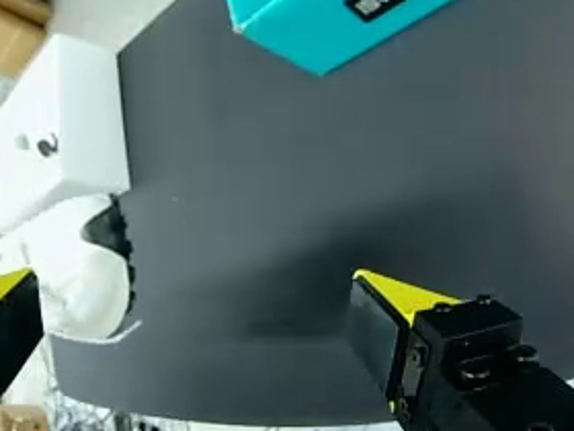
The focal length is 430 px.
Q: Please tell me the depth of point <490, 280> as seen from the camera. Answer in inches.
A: 15.5 inches
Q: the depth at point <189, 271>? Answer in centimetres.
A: 63.1 centimetres
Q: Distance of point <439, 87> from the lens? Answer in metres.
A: 0.427 metres
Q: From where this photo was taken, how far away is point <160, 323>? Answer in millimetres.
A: 664 millimetres
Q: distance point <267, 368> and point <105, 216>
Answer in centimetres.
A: 35.0 centimetres
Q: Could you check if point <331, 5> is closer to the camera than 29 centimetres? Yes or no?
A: No
